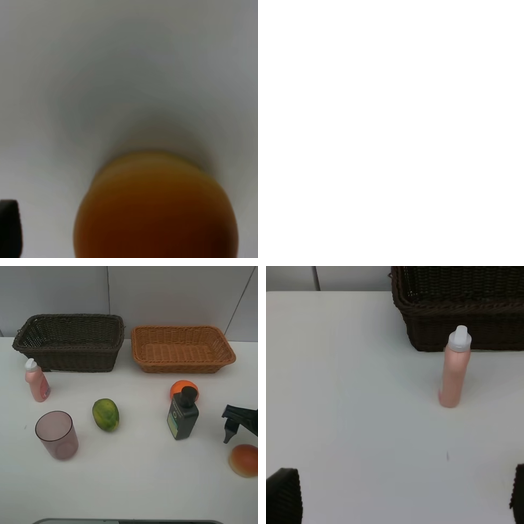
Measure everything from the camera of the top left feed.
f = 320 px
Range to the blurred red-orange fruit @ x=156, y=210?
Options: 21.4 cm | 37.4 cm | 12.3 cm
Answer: 12.3 cm
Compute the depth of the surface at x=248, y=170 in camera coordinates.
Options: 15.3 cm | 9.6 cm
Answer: 15.3 cm
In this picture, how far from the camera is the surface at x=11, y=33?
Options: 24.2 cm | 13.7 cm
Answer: 13.7 cm
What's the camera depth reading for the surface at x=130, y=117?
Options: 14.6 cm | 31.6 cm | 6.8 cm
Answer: 14.6 cm
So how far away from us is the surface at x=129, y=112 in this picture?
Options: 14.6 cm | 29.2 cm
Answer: 14.6 cm
